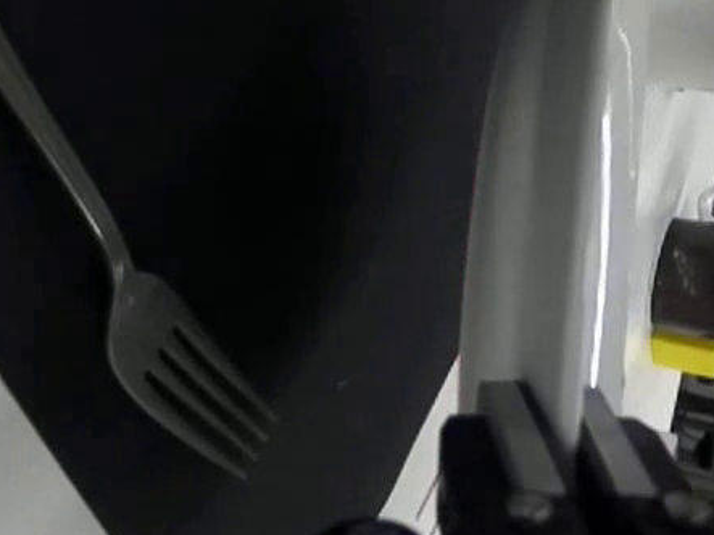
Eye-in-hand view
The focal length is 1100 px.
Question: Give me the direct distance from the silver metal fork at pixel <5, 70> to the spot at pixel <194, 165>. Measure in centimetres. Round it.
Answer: The estimated distance from the spot at pixel <194, 165> to the silver metal fork at pixel <5, 70> is 7 cm.

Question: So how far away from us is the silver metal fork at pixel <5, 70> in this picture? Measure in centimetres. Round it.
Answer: Relative to the camera, the silver metal fork at pixel <5, 70> sits at a depth of 19 cm.

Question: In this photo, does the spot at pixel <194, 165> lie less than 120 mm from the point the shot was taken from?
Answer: no

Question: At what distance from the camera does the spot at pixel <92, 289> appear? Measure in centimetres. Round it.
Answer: Measured from the camera, the spot at pixel <92, 289> is 23 cm away.

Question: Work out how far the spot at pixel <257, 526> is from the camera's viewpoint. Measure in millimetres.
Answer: The camera sees the spot at pixel <257, 526> at a depth of 316 mm.

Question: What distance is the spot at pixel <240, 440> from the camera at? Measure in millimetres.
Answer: The distance between the lens and the spot at pixel <240, 440> is 292 mm.

